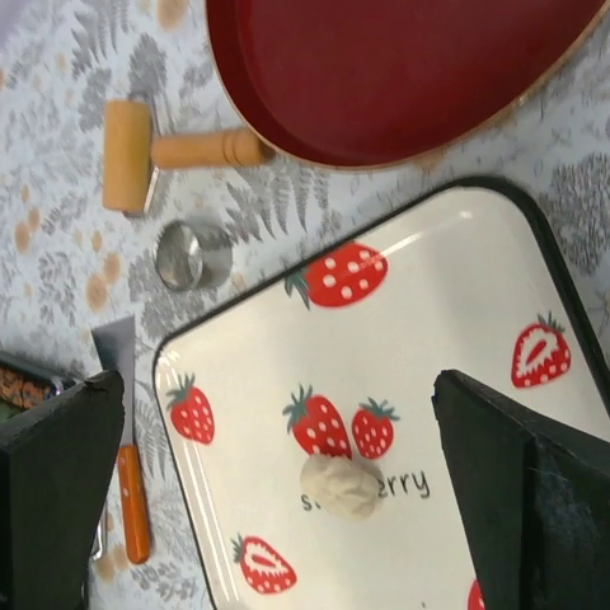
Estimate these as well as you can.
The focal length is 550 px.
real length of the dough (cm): 5.6
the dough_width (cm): 3.6
